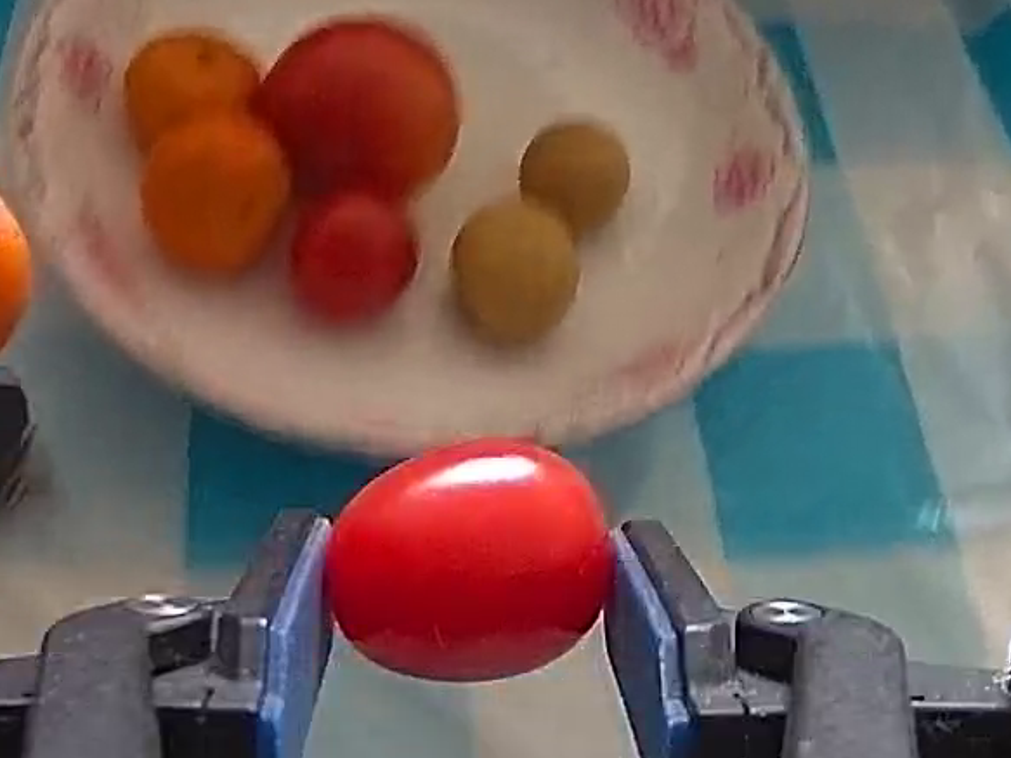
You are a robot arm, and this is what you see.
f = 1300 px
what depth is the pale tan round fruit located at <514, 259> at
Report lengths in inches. 10 inches.
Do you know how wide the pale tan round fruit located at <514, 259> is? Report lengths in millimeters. 26 millimeters.
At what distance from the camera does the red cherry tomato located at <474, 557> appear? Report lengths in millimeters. 123 millimeters.
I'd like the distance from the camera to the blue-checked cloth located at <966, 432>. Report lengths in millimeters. 277 millimeters.
